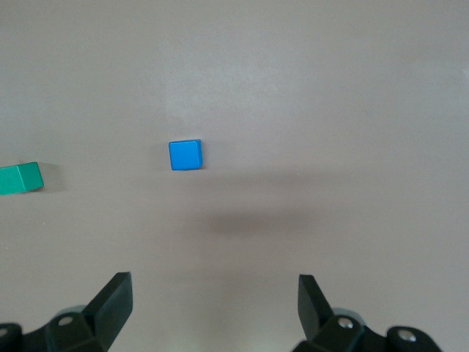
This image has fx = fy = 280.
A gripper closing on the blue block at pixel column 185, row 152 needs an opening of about 55 millimetres.
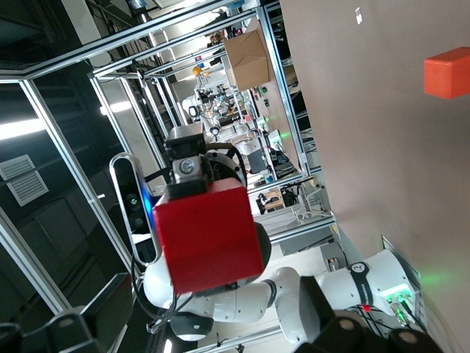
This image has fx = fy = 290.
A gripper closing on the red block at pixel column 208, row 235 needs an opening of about 49 millimetres.
